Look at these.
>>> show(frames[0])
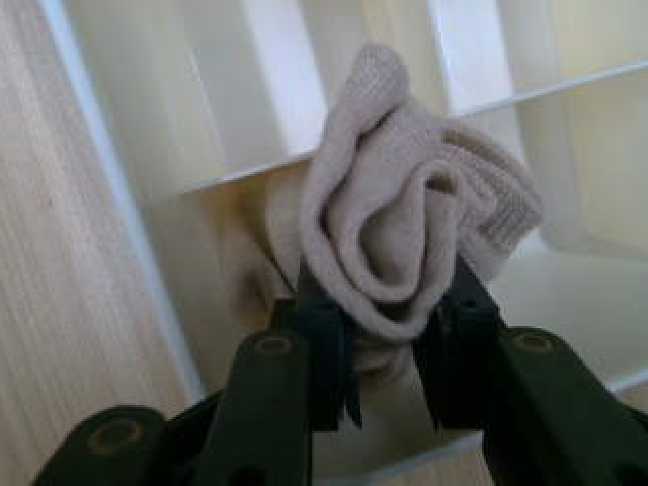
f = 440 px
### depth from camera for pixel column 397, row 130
About 8.0 centimeters.

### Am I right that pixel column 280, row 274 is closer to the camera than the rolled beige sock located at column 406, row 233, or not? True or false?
False

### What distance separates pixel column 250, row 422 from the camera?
5.3 centimeters from the camera.

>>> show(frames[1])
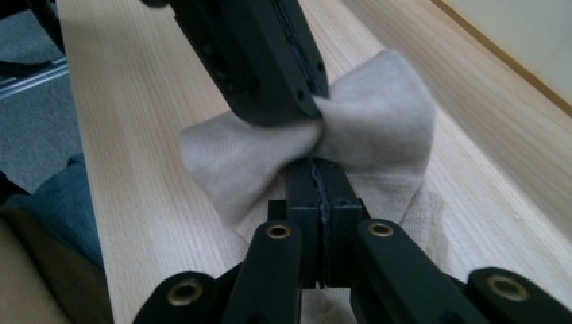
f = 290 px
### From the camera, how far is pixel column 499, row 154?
That's 12.8 centimeters.

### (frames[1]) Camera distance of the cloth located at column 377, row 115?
Close to 7.4 centimeters.

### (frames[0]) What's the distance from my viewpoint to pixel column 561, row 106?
Roughly 15.0 centimeters from the viewpoint.

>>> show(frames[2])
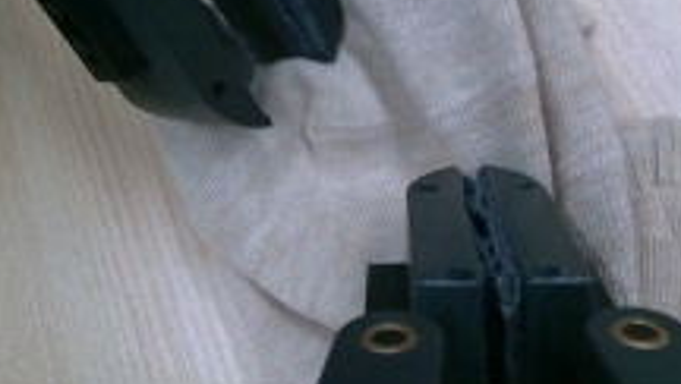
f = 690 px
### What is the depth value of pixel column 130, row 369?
About 13.3 centimeters.

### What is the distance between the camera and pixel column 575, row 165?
The camera is 9.3 centimeters from pixel column 575, row 165.

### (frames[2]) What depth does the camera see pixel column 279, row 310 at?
Maybe 12.7 centimeters.

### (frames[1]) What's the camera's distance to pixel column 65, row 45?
It's about 18.7 centimeters away.

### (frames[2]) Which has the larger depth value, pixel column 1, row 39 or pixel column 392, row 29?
Pixel column 1, row 39 lies farther out.

